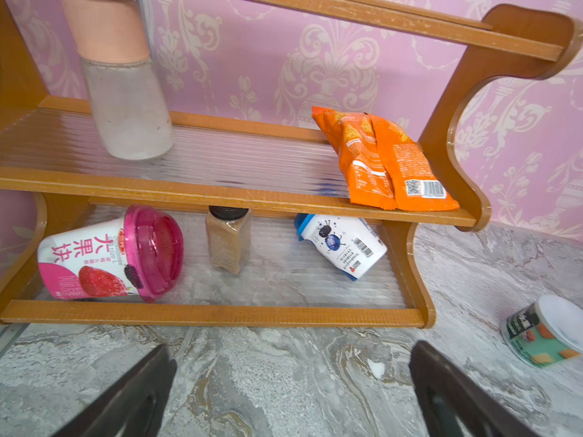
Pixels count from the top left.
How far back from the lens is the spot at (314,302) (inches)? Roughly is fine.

Approx. 13 in.

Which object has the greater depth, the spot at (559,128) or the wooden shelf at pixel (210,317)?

The spot at (559,128).

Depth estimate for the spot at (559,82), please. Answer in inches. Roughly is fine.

Approx. 15 in.

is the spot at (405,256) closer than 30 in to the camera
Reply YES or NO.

YES.

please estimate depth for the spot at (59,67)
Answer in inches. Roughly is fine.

Approx. 12 in.

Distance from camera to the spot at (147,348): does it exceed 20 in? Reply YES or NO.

NO.

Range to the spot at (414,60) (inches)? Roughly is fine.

Approx. 15 in.

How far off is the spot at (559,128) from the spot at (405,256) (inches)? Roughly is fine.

Approx. 14 in.

